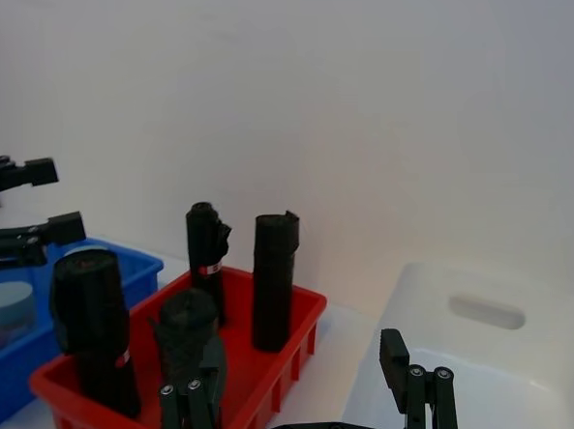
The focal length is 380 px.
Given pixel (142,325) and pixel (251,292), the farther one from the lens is pixel (251,292).
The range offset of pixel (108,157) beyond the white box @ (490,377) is twenty-two centimetres.
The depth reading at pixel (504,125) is thirty-eight centimetres.
